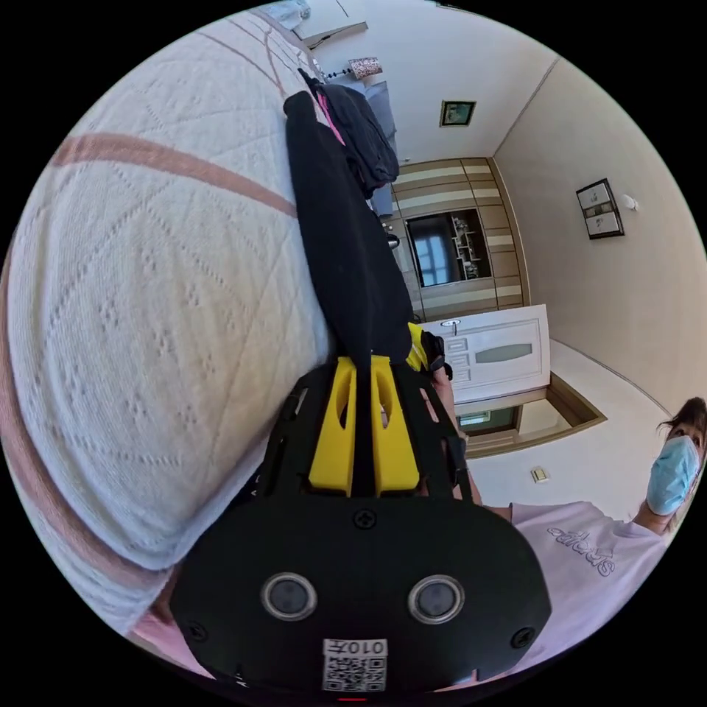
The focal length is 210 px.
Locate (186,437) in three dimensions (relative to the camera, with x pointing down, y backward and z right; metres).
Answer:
(0.023, -0.047, -0.051)

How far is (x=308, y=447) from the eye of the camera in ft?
0.233

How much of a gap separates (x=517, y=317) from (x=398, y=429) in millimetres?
2168

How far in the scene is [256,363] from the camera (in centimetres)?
8.3

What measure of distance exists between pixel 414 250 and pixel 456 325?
1.917m

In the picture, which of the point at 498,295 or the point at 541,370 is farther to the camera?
the point at 498,295

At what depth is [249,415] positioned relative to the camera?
2.99 inches

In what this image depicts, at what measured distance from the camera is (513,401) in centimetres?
177.3

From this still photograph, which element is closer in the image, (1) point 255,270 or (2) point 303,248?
(1) point 255,270

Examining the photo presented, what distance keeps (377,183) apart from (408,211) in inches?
127.68

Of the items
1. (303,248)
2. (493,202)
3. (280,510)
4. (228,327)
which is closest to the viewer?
(280,510)

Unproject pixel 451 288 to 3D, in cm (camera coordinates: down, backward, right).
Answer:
(-121.3, -310.0, 156.9)

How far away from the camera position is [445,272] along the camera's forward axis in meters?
3.071

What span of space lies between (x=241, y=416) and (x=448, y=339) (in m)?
2.017

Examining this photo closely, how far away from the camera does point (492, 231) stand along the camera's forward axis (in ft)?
8.386

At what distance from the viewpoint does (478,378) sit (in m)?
1.851

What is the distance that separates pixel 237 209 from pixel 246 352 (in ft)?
0.214

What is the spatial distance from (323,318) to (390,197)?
3.473 meters

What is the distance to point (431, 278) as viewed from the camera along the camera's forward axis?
10.316 ft

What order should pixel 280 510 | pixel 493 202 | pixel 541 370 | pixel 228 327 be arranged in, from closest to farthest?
pixel 280 510
pixel 228 327
pixel 541 370
pixel 493 202

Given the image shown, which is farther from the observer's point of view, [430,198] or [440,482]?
[430,198]

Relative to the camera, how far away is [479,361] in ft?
5.956

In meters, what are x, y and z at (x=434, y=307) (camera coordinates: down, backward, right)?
(-0.901, -3.240, 1.308)
